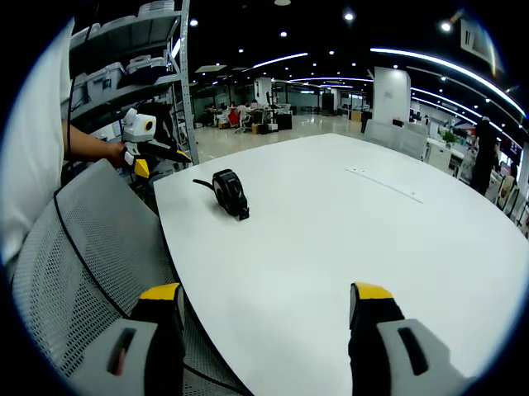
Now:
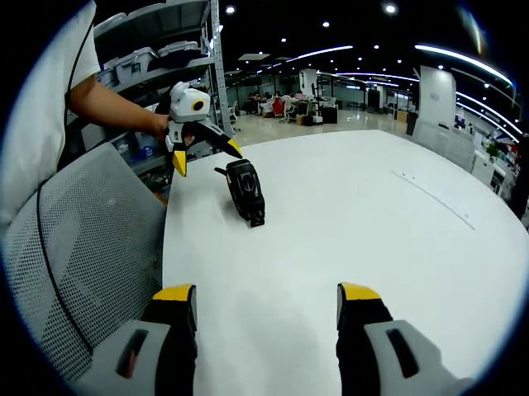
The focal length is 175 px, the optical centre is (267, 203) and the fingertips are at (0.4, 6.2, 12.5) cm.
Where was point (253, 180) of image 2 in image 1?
[238, 184]
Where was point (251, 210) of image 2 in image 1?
[238, 208]
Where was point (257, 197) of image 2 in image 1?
[240, 197]
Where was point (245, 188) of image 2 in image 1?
[233, 191]
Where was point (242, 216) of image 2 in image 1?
[230, 214]
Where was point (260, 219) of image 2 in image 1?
[246, 213]
